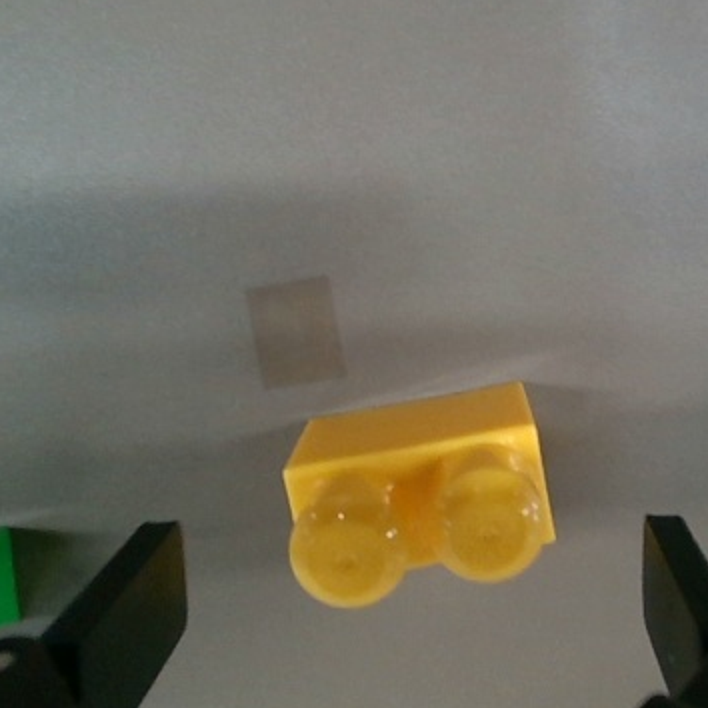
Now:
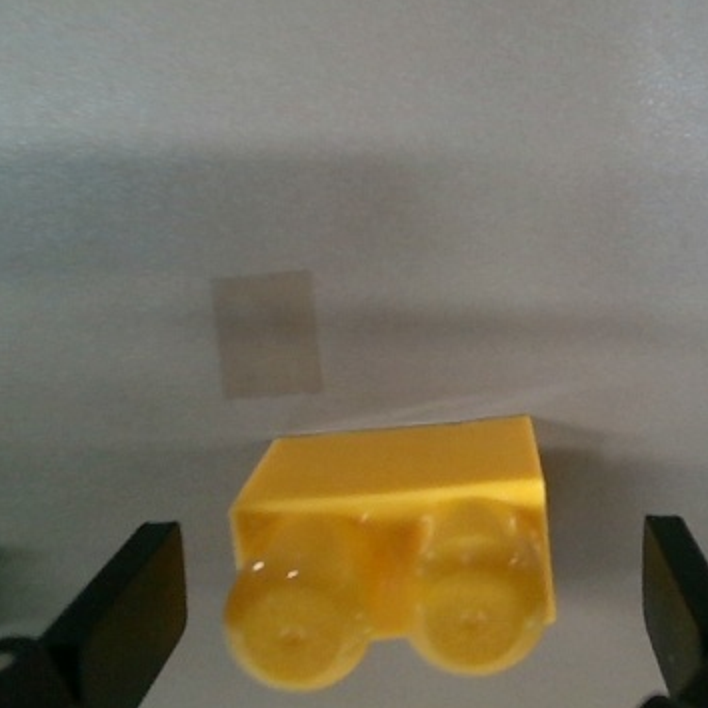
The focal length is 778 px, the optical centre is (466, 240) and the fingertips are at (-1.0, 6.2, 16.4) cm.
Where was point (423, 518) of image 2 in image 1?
[440, 462]
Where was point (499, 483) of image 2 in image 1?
[499, 431]
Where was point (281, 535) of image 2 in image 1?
[326, 488]
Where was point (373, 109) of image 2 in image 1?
[369, 136]
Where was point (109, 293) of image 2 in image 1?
[159, 308]
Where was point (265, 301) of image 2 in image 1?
[291, 304]
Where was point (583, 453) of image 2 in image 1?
[569, 407]
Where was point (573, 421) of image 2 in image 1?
[558, 382]
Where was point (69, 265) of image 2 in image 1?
[123, 287]
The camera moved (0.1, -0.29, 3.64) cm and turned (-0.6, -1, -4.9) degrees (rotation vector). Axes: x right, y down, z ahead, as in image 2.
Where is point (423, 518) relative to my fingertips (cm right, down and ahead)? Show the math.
Same point in image 1: (440, 462)
Lens distortion: small
Corrected for the turn = (440, 462) rotated by (0.6, 1, 4.9) degrees = (435, 451)
Shift in y = 451 - 518 = -67 px
Pixels from centre = 451 - 240 = 211 px
Depth = (focal length * move down - pixels from centre * move ahead) / shift = (778 * (-0.29) - 211 * 3.64) / (-67) = (-225.62 - 768.04) / (-67) = -993.66 / (-67) = 14.8 cm
Right of the camera = (x - centre x) * depth / focal length = (423 - 466) * 14.8 / 778 = -0.8 cm
Down from the camera = (y - centre y) * depth / focal length = (518 - 240) * 14.8 / 778 = 5.3 cm
Offset = (right, down, depth) - fingertips = (-0.8, 5.3, 14.8) - (-1.0, 6.2, 16.4) = (0.2, -0.9, -1.6) cm
If I closed now, would that point be between the fingertips? maybe
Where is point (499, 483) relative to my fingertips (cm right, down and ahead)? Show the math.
Same point in image 1: (499, 431)
Lens distortion: small
Corrected for the turn = (499, 431) rotated by (0.6, 1, 4.9) degrees = (496, 425)
Shift in y = 425 - 483 = -58 px
Pixels from centre = 425 - 240 = 185 px
Depth = (focal length * move down - pixels from centre * move ahead) / shift = (778 * (-0.29) - 185 * 3.64) / (-58) = (-225.62 - 673.4) / (-58) = -899.02 / (-58) = 15.5 cm
Right of the camera = (x - centre x) * depth / focal length = (499 - 466) * 15.5 / 778 = 0.7 cm
Down from the camera = (y - centre y) * depth / focal length = (483 - 240) * 15.5 / 778 = 4.8 cm
Offset = (right, down, depth) - fingertips = (0.7, 4.8, 15.5) - (-1.0, 6.2, 16.4) = (1.7, -1.4, -0.9) cm
If I closed now, would that point be between the fingertips? maybe
